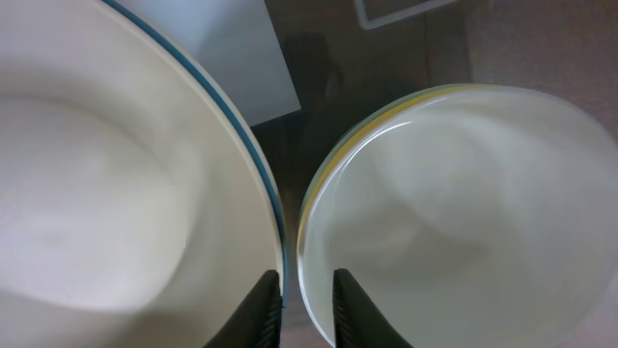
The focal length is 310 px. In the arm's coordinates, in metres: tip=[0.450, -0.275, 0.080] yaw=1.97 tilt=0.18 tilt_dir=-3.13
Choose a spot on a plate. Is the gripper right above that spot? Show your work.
Plate: at (127, 150)
Where the gripper would land: (299, 193)
Gap right in the picture: about -0.073 m
Gap up in the picture: about 0.031 m
Picture right, in the arm's axes = (cos(yaw), sin(yaw)) = (cos(1.97), sin(1.97)) = (-0.389, 0.921)
Picture up, in the arm's axes = (-sin(yaw), cos(yaw)) = (-0.921, -0.389)
Move = gap right * picture right + gap up * picture up = -0.073 * (-0.389, 0.921) + 0.031 * (-0.921, -0.389) = (0.000, -0.079) m
New position = tip + move = (0.450, -0.275) + (0.000, -0.079) = (0.450, -0.354) m
Length of the move = sqrt(0.000^2 + (-0.079)^2) = 0.079 m
Lined up (within 0.02 m)? 0.079 >= 0.02, so no
